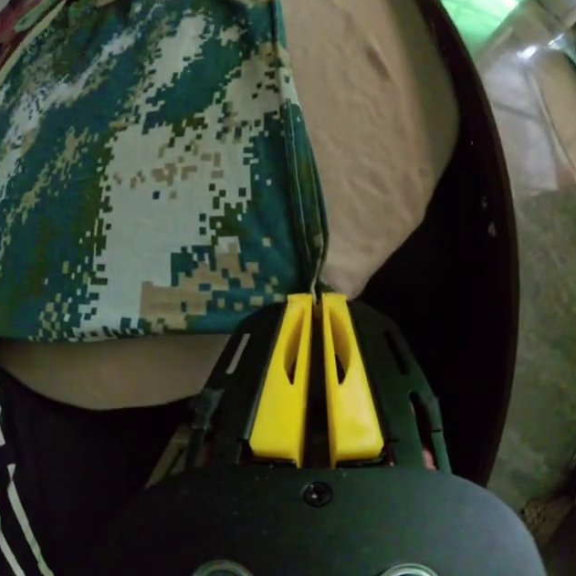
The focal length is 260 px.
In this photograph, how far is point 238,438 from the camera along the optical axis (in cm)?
6.1

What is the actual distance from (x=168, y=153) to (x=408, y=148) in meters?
0.223

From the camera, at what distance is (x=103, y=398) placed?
20.7 centimetres

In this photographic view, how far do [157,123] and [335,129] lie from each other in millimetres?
170

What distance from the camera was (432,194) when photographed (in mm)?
210

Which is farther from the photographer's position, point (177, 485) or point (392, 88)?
point (392, 88)

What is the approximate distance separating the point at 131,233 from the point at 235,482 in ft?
0.720

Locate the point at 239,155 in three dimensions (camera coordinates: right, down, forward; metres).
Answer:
(-0.043, -0.112, 0.201)

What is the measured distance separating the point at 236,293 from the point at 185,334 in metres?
0.055

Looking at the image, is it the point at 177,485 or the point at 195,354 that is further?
the point at 195,354

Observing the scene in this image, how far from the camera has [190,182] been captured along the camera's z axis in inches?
7.94

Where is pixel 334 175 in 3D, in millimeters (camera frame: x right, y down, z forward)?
(38, -97, 206)

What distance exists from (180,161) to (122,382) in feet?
0.683

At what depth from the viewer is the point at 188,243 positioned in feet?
0.657

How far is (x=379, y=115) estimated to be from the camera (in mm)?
208

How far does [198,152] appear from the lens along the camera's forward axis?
0.202 m

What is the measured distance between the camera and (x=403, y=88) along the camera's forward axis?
20.9cm

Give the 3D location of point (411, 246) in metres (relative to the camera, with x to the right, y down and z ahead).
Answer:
(0.110, -0.039, 0.211)

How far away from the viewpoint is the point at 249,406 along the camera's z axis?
69 mm

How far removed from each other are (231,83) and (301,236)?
0.570ft
